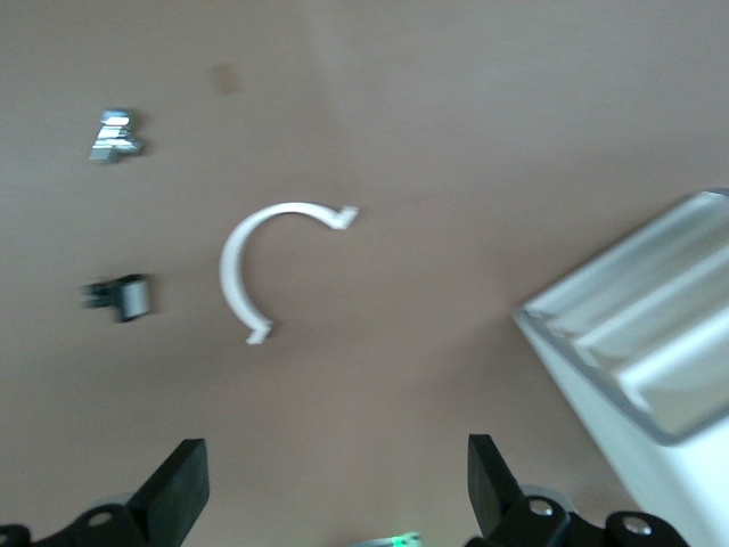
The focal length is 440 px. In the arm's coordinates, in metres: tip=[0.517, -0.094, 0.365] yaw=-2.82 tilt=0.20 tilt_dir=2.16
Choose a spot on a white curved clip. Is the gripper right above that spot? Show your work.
White curved clip: pixel (337, 221)
Where the gripper would land: (341, 243)
Offset right in the picture ≈ -0.003 m
Offset up in the picture ≈ 0.028 m
Picture right, in the arm's axes = (cos(yaw), sin(yaw)) = (cos(-2.82), sin(-2.82)) = (-0.949, -0.316)
Picture up, in the arm's axes = (-sin(yaw), cos(yaw)) = (0.316, -0.949)
Move = offset right × picture right + offset up × picture up = -0.003 × (-0.949, -0.316) + 0.028 × (0.316, -0.949) = (0.012, -0.026) m
Target = tip + move = (0.517, -0.094) + (0.012, -0.026) = (0.529, -0.120) m
Distance to move = √(0.012² + (-0.026)²) = 0.029 m
Lined up (within 0.02 m)? 0.029 ≥ 0.02, so no
